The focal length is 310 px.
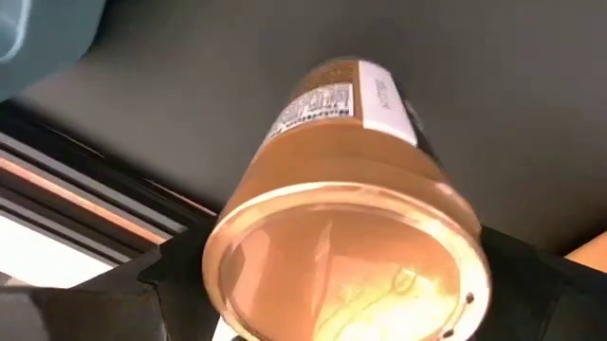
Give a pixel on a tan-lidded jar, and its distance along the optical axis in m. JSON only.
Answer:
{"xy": [346, 247], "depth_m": 0.068}

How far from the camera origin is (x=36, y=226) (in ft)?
0.743

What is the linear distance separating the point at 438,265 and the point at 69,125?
0.223m

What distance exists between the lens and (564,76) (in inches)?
5.57

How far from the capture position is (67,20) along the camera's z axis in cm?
11.6

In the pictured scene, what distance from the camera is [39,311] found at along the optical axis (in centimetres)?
3.5

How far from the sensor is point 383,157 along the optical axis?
0.238ft

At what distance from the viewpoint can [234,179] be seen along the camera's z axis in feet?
0.643

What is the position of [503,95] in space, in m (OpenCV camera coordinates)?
(0.097, -0.038, 0.149)

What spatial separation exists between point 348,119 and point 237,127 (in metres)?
0.105

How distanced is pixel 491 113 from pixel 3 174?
1.005 feet

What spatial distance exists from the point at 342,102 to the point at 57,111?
0.620 ft

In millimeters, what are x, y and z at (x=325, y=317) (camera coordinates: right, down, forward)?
(5, 37, 78)

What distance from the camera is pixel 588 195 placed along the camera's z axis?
0.557 feet

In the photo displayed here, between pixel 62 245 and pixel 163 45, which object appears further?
pixel 62 245

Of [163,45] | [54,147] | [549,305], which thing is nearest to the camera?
[549,305]

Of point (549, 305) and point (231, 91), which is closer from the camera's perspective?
point (549, 305)

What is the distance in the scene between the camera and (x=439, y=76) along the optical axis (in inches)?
5.87
